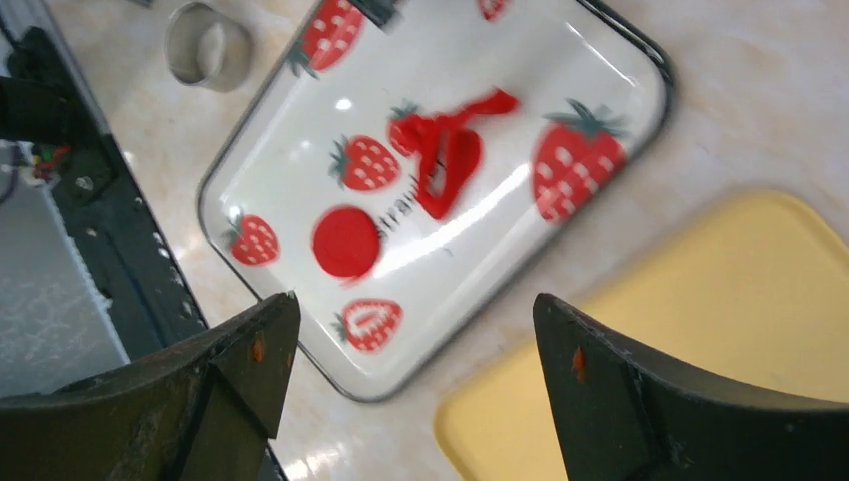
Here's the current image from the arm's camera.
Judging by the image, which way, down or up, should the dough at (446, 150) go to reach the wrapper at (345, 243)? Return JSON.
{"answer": "down"}
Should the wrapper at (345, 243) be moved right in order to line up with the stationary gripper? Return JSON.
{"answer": true}
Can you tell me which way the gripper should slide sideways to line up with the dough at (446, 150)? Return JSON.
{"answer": "right"}
